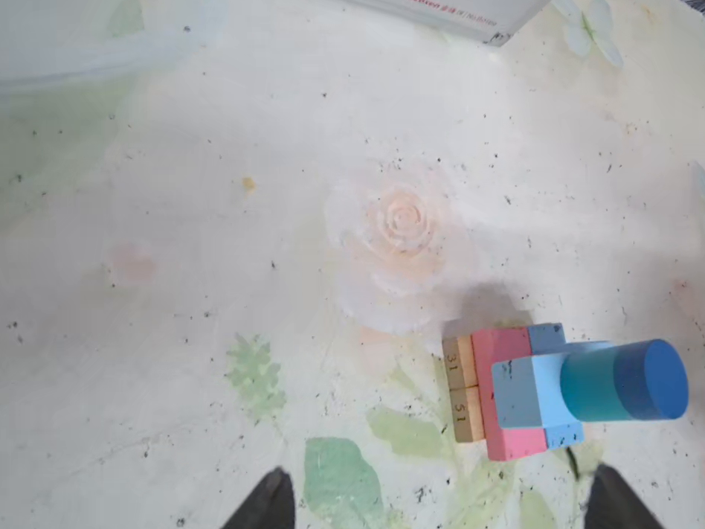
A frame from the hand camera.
distance from the spot at (24, 318) to the spot at (262, 339)?
(1) 8 centimetres
(2) 4 centimetres
Answer: (1) 8 centimetres
Depth reading at the spot at (122, 104)?
(1) 34 centimetres
(2) 24 centimetres
(3) 11 centimetres
(4) 16 centimetres
Answer: (2) 24 centimetres
Depth to the spot at (262, 339), please.
(1) 11 centimetres
(2) 3 centimetres
(3) 5 centimetres
(4) 24 centimetres
Answer: (4) 24 centimetres
Who's farther from the camera here, the spot at (412, 289) or the spot at (24, 318)?
(1) the spot at (412, 289)
(2) the spot at (24, 318)
Answer: (1) the spot at (412, 289)
